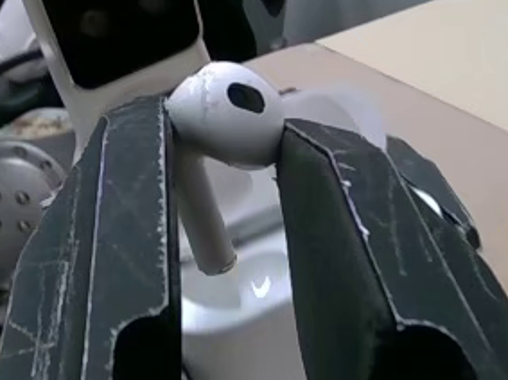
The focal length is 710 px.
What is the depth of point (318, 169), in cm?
7.8
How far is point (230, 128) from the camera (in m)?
0.09
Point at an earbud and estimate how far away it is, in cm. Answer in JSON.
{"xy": [227, 112], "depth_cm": 9.5}
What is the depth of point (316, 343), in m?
0.08
